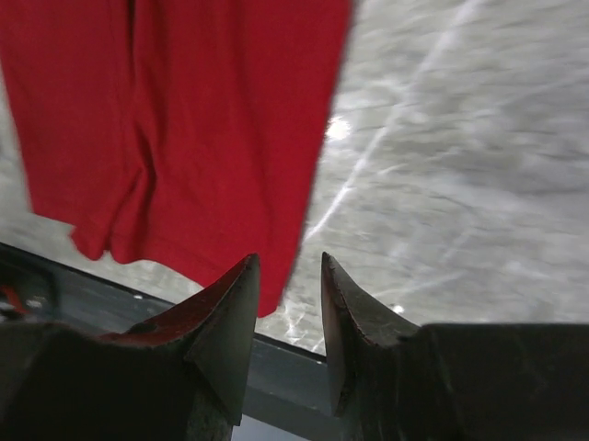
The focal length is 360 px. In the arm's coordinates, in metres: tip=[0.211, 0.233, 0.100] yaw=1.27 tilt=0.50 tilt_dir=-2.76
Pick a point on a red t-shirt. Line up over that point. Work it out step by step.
Red t-shirt: at (170, 117)
Where the gripper would land: (342, 183)
Offset right in the image ≈ -0.115 m
Offset up in the image ≈ 0.034 m
Image right, in the arm's axes = (cos(yaw), sin(yaw)) = (cos(1.27), sin(1.27)) = (0.296, 0.955)
Image up, in the arm's axes = (-sin(yaw), cos(yaw)) = (-0.955, 0.296)
Move = offset right * image right + offset up * image up = -0.115 * (0.296, 0.955) + 0.034 * (-0.955, 0.296) = (-0.067, -0.100) m
Goal = tip + move = (0.211, 0.233) + (-0.067, -0.100) = (0.144, 0.133) m
Distance to move = sqrt((-0.067)^2 + (-0.100)^2) = 0.120 m
Lined up to begin with (within 0.02 m)? 0.120 >= 0.02, so no
